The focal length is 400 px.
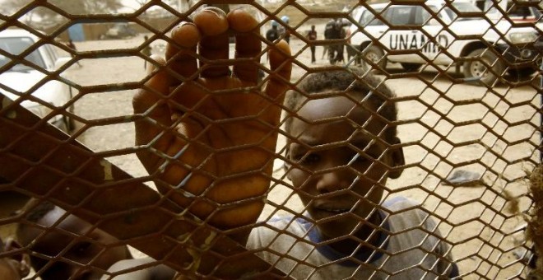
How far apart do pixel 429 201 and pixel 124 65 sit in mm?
15385

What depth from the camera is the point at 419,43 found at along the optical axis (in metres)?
7.48

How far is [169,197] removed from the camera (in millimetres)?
642

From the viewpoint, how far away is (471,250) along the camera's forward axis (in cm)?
304

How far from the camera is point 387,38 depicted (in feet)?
27.1

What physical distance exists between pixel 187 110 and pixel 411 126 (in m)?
5.94

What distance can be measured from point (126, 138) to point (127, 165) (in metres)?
1.28

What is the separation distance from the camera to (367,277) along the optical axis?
1.14m

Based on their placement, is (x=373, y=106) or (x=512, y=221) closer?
(x=373, y=106)

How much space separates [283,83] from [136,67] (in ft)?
52.0

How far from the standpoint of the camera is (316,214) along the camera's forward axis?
1104 millimetres

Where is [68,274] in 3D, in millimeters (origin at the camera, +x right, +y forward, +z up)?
(-763, 1503, -506)

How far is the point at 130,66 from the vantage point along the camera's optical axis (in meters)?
16.2

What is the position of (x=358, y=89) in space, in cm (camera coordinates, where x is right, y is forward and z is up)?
(26, 119, 15)

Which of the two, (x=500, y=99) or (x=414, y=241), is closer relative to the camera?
(x=500, y=99)

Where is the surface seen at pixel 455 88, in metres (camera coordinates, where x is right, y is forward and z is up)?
(3.67, 7.98, 1.03)

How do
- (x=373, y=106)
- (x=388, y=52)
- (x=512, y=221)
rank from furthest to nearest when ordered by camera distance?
(x=512, y=221) → (x=373, y=106) → (x=388, y=52)

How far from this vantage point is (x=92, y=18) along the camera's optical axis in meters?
0.46

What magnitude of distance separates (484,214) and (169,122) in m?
3.50

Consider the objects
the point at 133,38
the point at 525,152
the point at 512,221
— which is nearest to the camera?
the point at 512,221

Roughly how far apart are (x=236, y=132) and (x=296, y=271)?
572 mm

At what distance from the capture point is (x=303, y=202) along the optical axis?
1.05 meters
